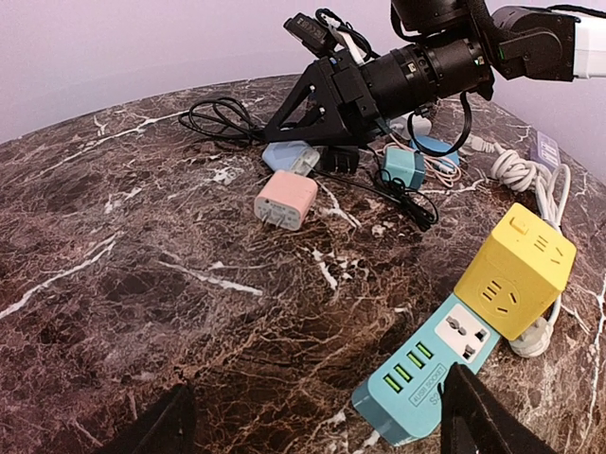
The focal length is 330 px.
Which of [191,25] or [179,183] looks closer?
[179,183]

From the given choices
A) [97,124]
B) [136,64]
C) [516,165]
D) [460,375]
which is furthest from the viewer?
[136,64]

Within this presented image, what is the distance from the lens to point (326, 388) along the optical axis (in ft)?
0.608

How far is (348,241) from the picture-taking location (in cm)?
27.4

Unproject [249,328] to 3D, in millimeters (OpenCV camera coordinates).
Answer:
(-31, 67, 208)

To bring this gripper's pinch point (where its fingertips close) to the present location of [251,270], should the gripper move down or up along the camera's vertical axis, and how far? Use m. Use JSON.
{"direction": "up", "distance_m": 0.023}

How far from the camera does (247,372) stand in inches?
7.38

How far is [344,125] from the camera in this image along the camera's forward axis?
24.4cm

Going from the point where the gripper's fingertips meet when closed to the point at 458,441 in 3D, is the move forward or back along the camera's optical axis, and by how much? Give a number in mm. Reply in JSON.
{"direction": "back", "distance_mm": 18}

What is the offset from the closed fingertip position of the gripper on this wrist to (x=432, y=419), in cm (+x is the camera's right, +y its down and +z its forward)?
(7.2, 5.1, 5.4)

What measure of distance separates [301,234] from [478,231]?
0.623 ft

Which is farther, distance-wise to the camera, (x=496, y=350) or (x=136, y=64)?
(x=136, y=64)

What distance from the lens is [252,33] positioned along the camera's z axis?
48.9 centimetres

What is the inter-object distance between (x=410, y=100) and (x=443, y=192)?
140 mm

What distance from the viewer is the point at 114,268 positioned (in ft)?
0.740

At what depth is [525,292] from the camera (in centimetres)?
16.0

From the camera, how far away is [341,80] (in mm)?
236

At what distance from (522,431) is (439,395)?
0.383 feet

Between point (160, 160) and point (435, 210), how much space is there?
0.297 metres

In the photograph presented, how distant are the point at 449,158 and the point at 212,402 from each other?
0.365m

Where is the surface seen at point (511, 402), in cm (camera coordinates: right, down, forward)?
(15.9, 12.8, 17.9)

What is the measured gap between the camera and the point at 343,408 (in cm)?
17.7

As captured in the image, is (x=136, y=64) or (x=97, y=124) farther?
(x=136, y=64)

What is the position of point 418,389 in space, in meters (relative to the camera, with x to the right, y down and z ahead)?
(0.070, 0.091, 0.159)

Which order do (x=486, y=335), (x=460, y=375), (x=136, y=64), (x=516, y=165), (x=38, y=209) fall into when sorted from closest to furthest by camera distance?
(x=460, y=375), (x=486, y=335), (x=38, y=209), (x=516, y=165), (x=136, y=64)

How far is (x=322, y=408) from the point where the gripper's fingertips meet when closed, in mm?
100

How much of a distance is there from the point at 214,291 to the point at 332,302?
85 millimetres
